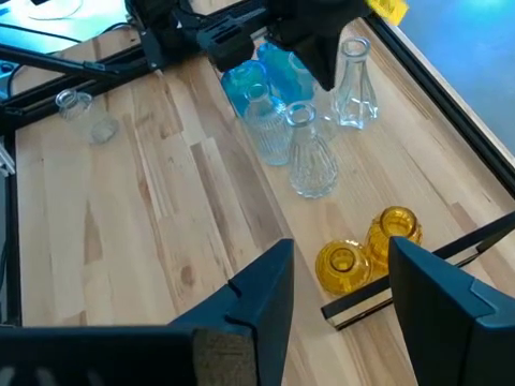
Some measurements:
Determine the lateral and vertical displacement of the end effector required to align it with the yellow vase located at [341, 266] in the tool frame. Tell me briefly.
You'd move 2.2 cm to the right and 13.5 cm down.
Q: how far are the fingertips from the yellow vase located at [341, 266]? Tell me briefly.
24.5 cm away.
